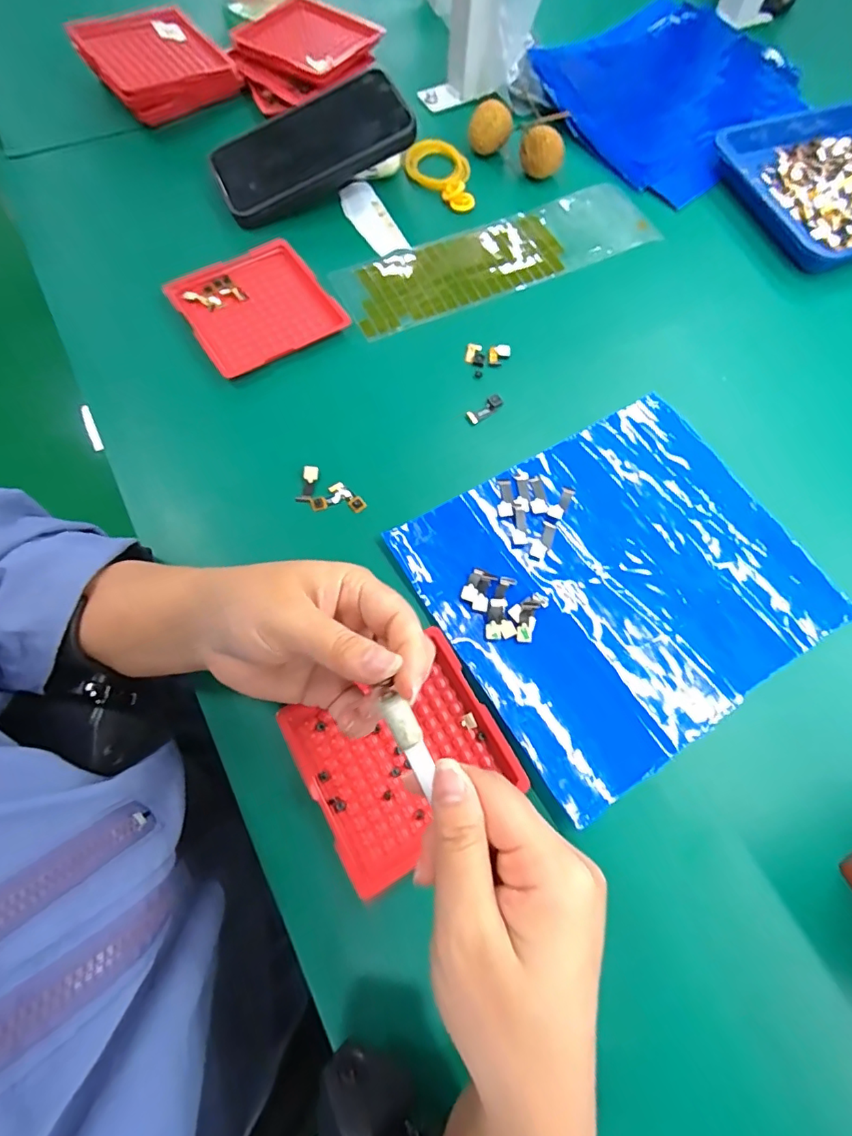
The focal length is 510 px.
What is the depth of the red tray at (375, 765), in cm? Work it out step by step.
Endpoints: (283, 707), (384, 892)
Real span ≈ 11.2 cm
Span in pixels = √((384 − 283)² + (892 − 707)²) = 211 px
Depth = focal length × real span ÷ span in pixels = 510 × 11.2 ÷ 211 = 27.1 cm
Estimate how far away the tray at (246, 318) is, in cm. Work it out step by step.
Endpoints: (163, 287), (350, 321)
Real span ≈ 14.0 cm
Span in pixels = √((350 − 163)² + (321 − 287)²) = 190 px
Depth = focal length × real span ÷ span in pixels = 510 × 14.0 ÷ 190 = 37.6 cm
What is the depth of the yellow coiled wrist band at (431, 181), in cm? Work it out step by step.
Endpoints: (403, 166), (469, 166)
Real span ≈ 5.7 cm
Span in pixels = 469 − 403 = 66 px
Depth = focal length × real span ÷ span in pixels = 510 × 5.7 ÷ 66 = 44.0 cm
